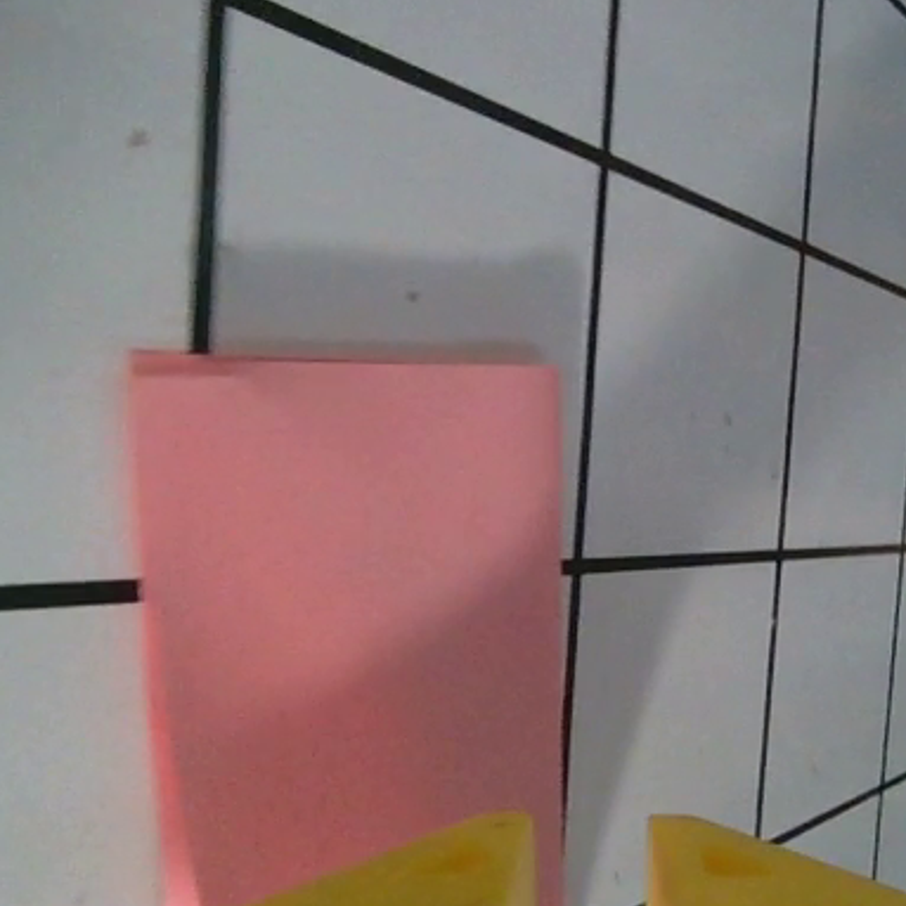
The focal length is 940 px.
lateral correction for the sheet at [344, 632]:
left
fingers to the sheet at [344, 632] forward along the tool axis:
8.5 cm
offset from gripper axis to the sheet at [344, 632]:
4.7 cm to the left and 2.9 cm down
